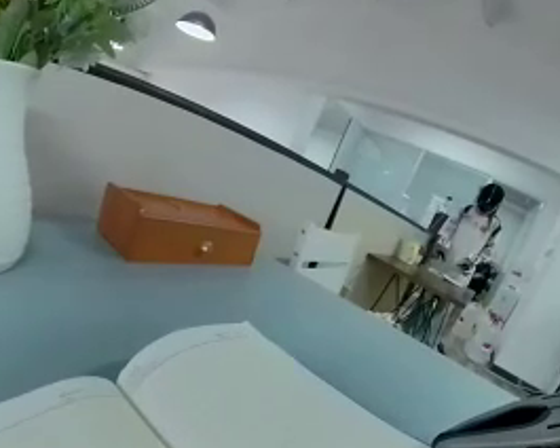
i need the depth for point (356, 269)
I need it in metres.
around 1.658 m

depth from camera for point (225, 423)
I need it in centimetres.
around 20.2 cm

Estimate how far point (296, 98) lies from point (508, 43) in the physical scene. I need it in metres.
around 2.587 m

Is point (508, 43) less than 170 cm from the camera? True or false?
false

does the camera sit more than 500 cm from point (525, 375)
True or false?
false

